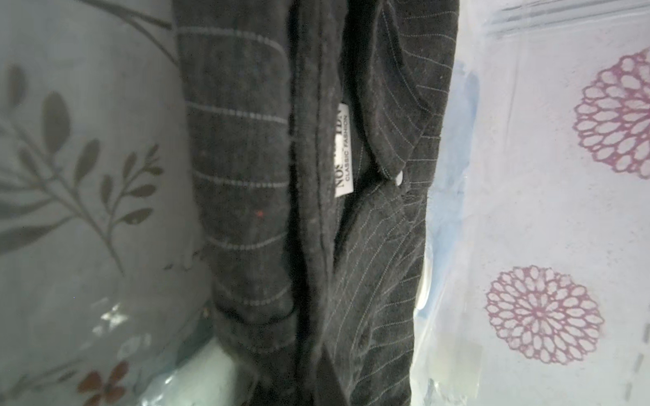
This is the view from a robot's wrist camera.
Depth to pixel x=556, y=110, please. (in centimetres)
about 55.5 centimeters
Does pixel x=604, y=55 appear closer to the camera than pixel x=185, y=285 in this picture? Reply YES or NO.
NO
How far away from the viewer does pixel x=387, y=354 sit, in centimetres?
about 18.9 centimeters
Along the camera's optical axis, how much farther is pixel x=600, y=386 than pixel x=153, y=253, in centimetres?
about 45.9 centimeters
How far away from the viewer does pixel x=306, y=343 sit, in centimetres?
about 7.9 centimeters
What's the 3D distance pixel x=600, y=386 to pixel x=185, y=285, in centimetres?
about 73.8 centimeters
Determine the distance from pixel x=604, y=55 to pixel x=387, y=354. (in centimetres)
about 65.1 centimeters
